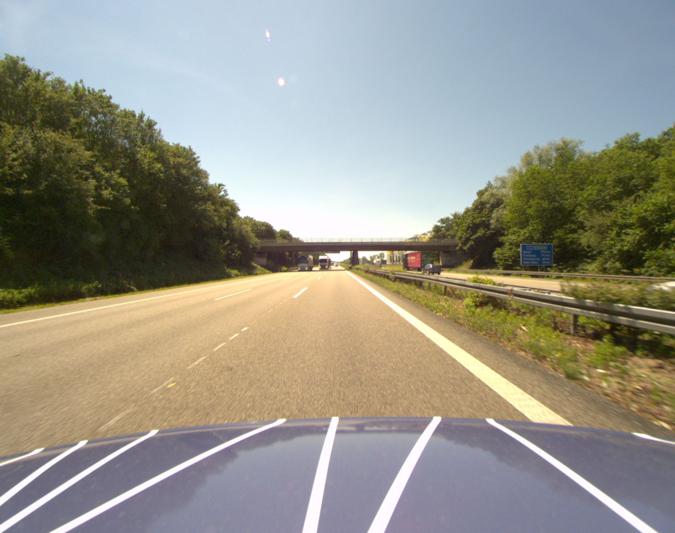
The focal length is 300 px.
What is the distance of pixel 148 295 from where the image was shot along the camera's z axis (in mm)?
18891

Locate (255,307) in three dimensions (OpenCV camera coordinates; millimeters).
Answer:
(-3288, 1628, 12024)

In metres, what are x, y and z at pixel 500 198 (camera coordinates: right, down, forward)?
(31.79, -13.27, 59.12)

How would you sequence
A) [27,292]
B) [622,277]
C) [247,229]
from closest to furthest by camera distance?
[27,292] → [622,277] → [247,229]

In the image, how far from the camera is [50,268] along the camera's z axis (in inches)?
704

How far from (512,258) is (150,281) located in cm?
4673

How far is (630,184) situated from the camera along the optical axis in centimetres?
3264

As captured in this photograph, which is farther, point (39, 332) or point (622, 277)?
point (622, 277)

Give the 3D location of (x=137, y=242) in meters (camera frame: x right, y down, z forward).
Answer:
(-17.79, -2.12, 26.63)

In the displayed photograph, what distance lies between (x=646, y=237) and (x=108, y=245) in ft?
144

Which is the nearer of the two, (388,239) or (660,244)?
(660,244)

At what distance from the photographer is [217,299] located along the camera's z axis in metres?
15.1

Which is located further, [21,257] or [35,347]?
[21,257]

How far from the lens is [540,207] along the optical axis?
4109 centimetres

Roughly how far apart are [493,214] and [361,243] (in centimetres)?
2819

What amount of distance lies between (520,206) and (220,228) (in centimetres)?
4815

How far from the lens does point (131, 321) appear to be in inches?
381

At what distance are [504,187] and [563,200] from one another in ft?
69.1

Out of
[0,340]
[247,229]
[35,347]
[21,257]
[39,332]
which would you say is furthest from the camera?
[247,229]

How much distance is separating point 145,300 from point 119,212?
1572 cm

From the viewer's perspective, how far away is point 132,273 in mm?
24991

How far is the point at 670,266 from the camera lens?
889 inches

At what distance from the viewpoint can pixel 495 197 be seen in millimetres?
60282
